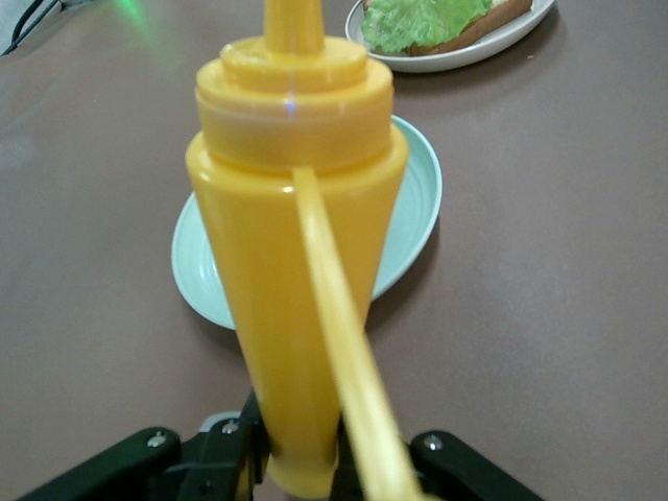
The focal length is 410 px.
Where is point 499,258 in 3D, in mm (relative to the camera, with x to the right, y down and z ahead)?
(97, 4, 241)

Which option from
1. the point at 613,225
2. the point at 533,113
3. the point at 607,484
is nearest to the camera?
the point at 607,484

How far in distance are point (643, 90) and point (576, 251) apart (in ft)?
0.478

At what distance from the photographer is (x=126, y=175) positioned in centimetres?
42.4

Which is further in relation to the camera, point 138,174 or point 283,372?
point 138,174

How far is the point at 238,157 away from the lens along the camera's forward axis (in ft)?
0.231

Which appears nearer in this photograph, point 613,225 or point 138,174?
point 613,225

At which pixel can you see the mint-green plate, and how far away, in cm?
(412, 204), 27.1 cm

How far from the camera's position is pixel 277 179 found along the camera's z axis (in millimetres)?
71

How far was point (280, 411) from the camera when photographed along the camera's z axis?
111 mm

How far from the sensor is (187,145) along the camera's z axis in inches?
16.59

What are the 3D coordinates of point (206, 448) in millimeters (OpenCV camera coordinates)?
(-35, 52, 106)

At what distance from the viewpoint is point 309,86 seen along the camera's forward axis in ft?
0.220

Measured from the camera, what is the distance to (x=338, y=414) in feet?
0.374

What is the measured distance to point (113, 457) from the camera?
0.103m

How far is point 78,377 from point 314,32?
31.2 centimetres

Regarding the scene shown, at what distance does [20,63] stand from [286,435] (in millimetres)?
962

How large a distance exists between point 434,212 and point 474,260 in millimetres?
39
